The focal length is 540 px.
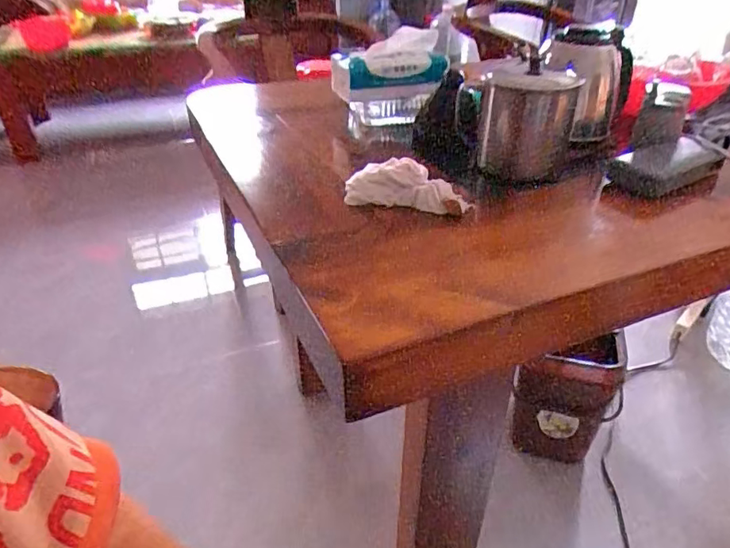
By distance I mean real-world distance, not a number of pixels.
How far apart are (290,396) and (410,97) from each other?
0.887m

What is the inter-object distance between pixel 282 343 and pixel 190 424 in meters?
0.309

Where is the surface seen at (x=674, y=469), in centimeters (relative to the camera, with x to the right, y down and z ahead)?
(69.8, 44.0, 120.9)

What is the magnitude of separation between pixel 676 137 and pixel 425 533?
0.703m

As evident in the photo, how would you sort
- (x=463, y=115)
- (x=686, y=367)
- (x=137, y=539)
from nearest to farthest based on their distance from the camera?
(x=137, y=539) → (x=463, y=115) → (x=686, y=367)

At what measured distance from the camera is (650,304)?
0.514 meters

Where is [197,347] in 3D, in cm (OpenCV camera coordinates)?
(-47.8, 21.1, 154.6)

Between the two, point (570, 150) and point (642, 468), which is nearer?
point (570, 150)

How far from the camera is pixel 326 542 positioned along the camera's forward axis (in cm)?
118.5

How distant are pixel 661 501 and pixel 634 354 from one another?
39.9cm

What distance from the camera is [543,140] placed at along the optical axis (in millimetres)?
707

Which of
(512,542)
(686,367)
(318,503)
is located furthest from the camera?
(686,367)

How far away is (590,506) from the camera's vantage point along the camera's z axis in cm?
112.2

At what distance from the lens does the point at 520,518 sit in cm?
111.1

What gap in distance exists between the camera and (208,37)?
1569 mm

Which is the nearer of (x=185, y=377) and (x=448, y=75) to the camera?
(x=448, y=75)

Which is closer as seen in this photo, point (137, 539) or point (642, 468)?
point (137, 539)

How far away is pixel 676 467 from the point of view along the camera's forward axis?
3.976 ft

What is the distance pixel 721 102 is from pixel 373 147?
0.754 meters

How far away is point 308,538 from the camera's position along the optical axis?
1.196 meters

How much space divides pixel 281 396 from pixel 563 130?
102.4 centimetres

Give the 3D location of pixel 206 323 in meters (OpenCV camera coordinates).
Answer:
(-0.480, 0.149, 1.636)

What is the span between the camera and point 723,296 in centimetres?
149.8
